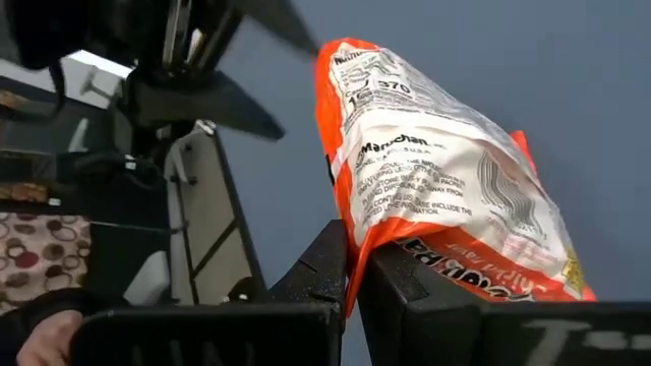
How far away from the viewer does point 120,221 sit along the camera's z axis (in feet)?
7.24

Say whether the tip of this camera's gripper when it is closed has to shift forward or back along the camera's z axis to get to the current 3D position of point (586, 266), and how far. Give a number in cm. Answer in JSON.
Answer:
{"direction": "forward", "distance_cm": 5.1}

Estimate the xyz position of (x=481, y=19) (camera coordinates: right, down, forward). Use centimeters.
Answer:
(10.7, -11.2, 22.7)

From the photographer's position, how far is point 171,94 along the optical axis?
0.18 metres

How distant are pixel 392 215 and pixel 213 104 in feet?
0.43

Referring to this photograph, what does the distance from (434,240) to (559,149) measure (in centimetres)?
13.2

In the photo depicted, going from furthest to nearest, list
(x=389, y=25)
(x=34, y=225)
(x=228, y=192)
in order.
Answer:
(x=34, y=225)
(x=228, y=192)
(x=389, y=25)

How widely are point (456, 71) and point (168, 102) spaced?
0.613 ft

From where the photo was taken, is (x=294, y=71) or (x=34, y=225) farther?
(x=34, y=225)

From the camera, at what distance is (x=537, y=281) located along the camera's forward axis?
10.1cm

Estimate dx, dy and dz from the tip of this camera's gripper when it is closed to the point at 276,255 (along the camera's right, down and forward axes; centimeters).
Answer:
(-5.9, 5.3, 22.0)

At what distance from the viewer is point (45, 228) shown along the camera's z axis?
1.88 metres

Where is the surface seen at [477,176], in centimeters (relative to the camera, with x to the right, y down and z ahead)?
(4.5, -0.2, 9.9)

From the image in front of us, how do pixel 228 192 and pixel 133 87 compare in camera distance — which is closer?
pixel 133 87

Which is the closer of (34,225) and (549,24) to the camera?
(549,24)

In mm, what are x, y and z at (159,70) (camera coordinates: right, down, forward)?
(-92, -63, 184)

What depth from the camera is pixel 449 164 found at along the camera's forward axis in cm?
9.4

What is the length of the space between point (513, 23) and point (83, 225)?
2453mm

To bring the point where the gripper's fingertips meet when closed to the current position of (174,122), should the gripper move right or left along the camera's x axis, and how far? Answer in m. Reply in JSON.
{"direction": "left", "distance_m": 0.095}

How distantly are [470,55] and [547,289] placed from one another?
6.91 inches

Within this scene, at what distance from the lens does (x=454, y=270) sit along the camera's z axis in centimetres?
9.6

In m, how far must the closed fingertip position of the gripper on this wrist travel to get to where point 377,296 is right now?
0.03

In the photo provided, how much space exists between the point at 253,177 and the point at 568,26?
309 mm

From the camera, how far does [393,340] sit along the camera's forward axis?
0.224 ft

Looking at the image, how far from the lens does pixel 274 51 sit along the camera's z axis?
0.42 metres

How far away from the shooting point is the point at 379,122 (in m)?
0.10

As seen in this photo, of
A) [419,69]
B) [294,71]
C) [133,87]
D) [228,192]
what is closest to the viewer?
[133,87]
